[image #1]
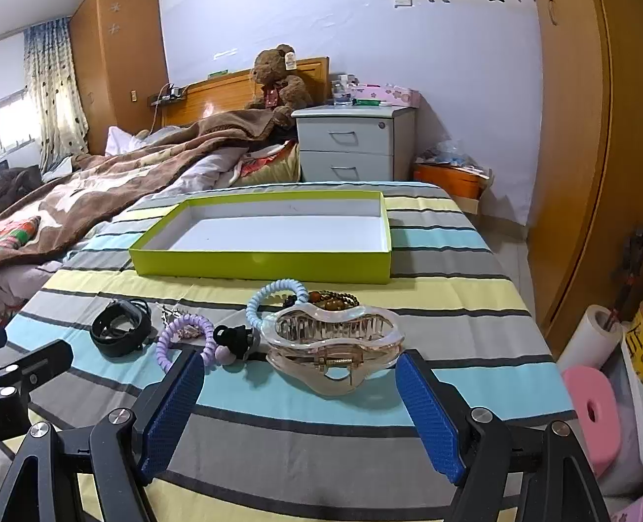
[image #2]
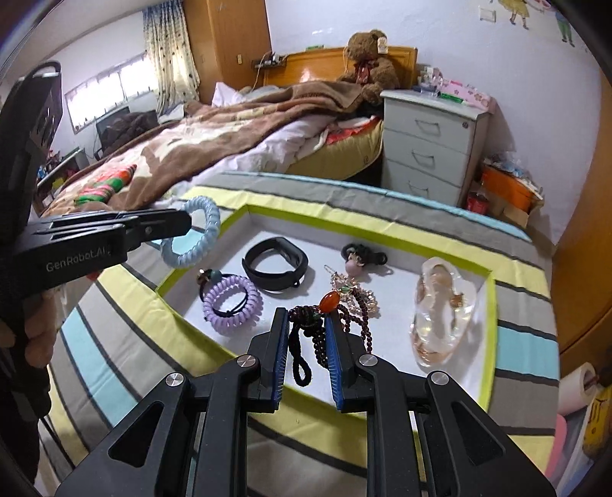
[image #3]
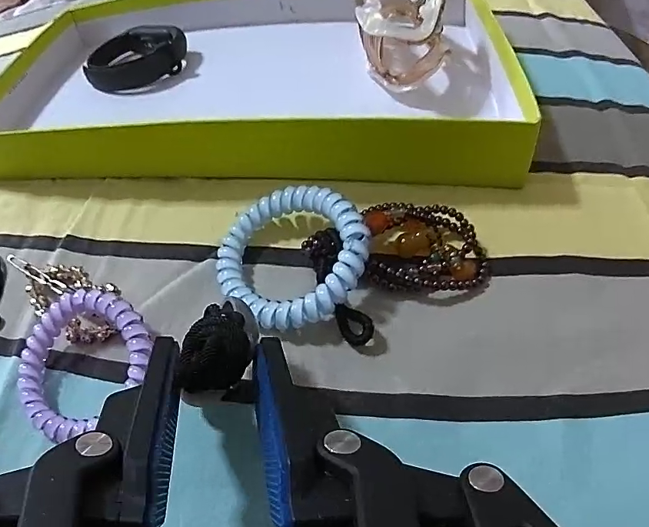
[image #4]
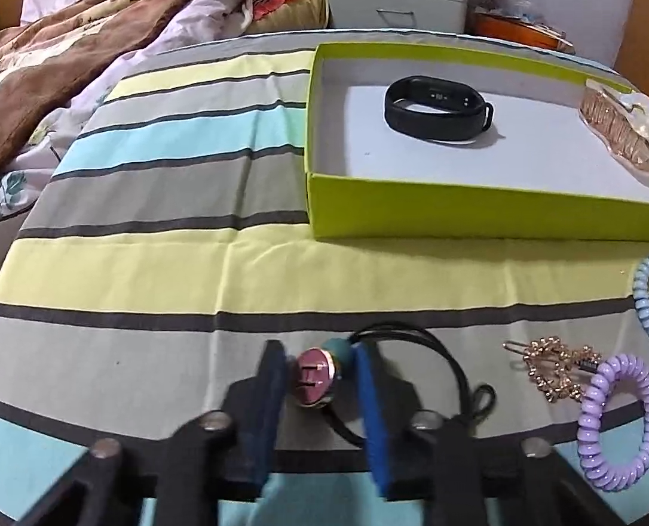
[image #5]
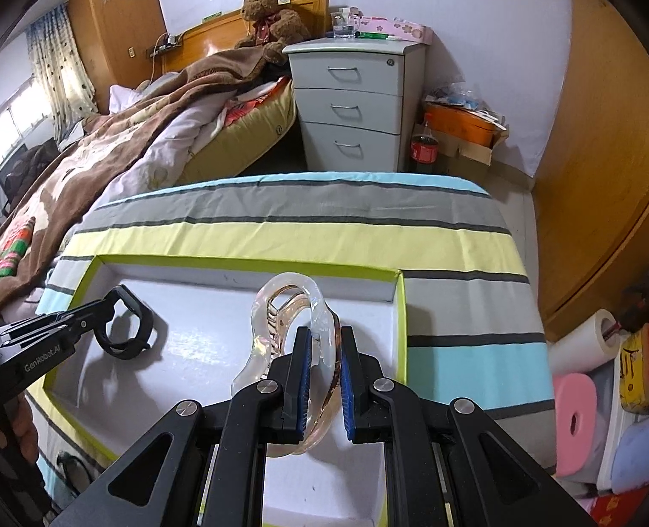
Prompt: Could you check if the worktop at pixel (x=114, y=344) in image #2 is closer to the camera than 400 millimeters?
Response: Yes.

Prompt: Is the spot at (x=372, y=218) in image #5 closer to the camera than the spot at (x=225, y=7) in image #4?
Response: Yes.

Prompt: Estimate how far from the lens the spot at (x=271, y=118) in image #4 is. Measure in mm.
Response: 217

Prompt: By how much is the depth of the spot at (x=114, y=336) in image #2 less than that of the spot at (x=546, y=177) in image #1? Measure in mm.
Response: 728

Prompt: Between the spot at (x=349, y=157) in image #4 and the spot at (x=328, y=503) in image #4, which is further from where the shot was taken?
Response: spot at (x=349, y=157) in image #4

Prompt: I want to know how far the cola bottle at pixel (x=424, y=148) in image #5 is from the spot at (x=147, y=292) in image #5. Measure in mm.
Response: 928

